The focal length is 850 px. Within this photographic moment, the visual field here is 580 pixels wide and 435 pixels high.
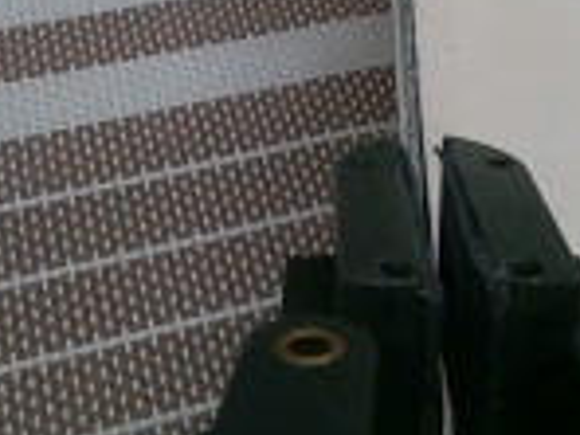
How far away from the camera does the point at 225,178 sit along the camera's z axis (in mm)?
137

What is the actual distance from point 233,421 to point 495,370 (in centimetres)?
2.5

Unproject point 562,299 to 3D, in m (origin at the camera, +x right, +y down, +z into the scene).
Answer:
(0.024, 0.007, 0.073)

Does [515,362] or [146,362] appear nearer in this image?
[515,362]

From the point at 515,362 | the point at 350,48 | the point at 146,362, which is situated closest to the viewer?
the point at 515,362

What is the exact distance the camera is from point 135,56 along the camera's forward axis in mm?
146

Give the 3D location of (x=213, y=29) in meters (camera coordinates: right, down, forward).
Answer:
(-0.013, -0.033, 0.150)

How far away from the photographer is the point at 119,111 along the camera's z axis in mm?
141

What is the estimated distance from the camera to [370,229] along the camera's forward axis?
0.280ft

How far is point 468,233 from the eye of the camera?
8.3cm

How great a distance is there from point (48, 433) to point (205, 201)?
4.1 cm

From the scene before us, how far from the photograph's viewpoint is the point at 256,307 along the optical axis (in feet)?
0.419

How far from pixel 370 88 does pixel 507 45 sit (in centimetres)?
2.5

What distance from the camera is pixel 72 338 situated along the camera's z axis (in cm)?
12.5

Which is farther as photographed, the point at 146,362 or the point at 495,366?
the point at 146,362

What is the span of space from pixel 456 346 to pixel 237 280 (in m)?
0.052

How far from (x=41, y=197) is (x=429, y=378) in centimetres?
7.8

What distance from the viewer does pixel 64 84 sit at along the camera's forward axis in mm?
143

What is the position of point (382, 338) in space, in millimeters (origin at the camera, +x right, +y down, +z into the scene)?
(8, 11, 77)

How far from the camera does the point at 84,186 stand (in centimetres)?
13.5

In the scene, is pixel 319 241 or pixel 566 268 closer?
pixel 566 268

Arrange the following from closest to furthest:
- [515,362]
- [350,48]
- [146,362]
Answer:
[515,362]
[146,362]
[350,48]

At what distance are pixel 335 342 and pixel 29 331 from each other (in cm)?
6.8
